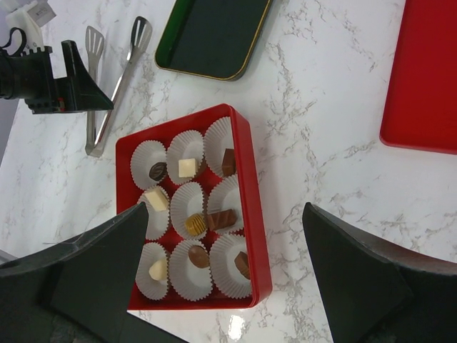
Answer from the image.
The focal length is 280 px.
Q: From the camera's viewpoint, is the cream cube at [156, 198] to the left of the gripper?
A: yes
Q: From the red box at [127, 193], is the gripper toward the left or right edge of the image?
A: right
